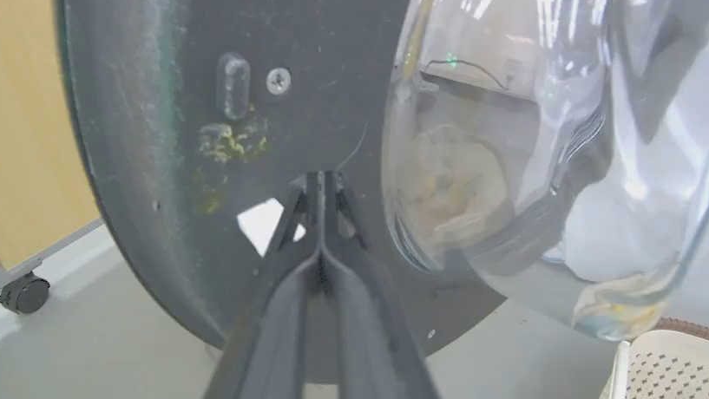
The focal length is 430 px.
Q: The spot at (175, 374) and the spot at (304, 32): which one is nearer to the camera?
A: It's the spot at (304, 32).
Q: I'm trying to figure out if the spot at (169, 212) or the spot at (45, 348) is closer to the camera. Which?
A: The spot at (169, 212) is nearer the lens.
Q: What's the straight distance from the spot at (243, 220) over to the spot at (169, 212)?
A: The distance is about 2.4 cm.
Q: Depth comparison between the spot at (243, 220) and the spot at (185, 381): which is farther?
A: Probably the spot at (185, 381).
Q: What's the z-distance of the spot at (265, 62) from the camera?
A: It's 10.4 cm away.
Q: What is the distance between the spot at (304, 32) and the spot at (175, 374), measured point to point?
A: I'd say 62.5 cm.
